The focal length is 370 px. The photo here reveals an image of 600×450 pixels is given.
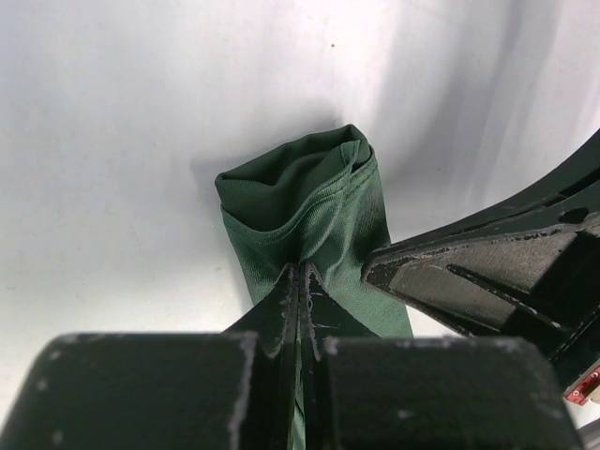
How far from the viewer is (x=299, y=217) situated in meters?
0.140

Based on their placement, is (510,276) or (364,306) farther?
(364,306)

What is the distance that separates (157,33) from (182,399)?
120 millimetres

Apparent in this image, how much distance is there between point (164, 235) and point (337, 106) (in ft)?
0.291

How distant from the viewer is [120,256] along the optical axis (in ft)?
0.431

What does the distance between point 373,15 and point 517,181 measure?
0.155m

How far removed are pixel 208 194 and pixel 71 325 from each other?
0.068 m

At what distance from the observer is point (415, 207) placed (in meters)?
0.199

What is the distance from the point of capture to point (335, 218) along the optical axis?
0.145 m

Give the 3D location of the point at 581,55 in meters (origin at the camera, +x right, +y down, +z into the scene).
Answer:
(0.181, -0.109, 0.225)

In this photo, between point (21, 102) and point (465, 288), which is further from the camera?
point (465, 288)

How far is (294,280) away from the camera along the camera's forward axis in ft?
0.404

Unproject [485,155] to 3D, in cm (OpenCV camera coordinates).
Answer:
(11.2, -4.3, 21.3)

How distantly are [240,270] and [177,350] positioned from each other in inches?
4.94

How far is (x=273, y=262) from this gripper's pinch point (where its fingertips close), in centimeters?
0.9

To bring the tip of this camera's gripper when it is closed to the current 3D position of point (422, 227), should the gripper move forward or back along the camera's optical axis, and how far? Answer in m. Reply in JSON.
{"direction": "forward", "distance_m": 0.057}

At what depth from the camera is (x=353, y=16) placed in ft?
0.475

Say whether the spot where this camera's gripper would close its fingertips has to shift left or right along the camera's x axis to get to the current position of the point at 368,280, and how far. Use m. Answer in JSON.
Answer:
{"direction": "right", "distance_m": 0.033}

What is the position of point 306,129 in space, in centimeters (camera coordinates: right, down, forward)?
(0.4, -4.1, 15.1)

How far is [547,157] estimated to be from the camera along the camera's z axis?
0.245m

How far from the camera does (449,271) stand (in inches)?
5.64

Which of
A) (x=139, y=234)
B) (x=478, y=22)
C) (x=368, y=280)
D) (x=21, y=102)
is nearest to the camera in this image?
(x=21, y=102)

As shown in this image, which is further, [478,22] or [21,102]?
[478,22]

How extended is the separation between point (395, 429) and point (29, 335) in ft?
0.462

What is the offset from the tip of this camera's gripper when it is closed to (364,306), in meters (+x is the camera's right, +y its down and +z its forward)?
(0.035, 0.021, 0.029)

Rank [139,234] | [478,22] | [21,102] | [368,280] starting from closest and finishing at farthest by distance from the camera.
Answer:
1. [21,102]
2. [139,234]
3. [368,280]
4. [478,22]

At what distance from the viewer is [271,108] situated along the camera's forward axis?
0.461 feet
